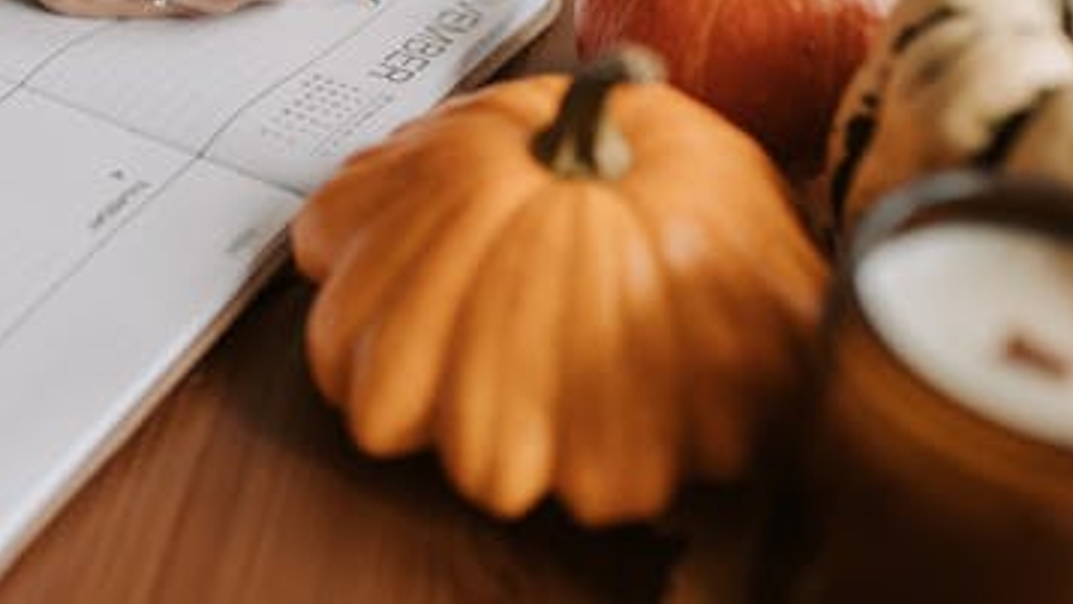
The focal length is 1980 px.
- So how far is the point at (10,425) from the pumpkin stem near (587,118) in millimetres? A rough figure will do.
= 154
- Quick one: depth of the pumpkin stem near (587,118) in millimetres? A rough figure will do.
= 430
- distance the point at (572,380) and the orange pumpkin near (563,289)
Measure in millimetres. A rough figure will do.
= 19
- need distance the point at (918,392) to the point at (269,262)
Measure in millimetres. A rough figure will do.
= 179
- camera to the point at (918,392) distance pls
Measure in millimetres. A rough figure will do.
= 385
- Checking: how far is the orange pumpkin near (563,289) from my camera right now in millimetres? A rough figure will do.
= 427
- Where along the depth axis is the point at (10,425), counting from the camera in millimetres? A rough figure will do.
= 464
